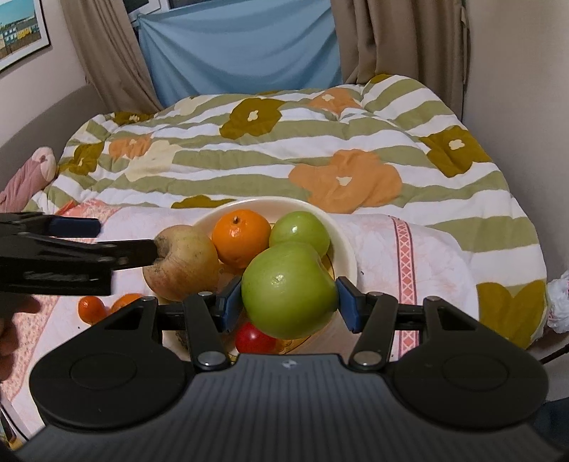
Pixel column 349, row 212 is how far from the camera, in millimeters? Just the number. 580
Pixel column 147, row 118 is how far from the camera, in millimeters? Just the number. 1358
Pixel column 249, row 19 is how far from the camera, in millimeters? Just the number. 1098
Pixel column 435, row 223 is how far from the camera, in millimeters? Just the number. 488
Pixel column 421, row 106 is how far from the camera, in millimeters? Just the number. 787
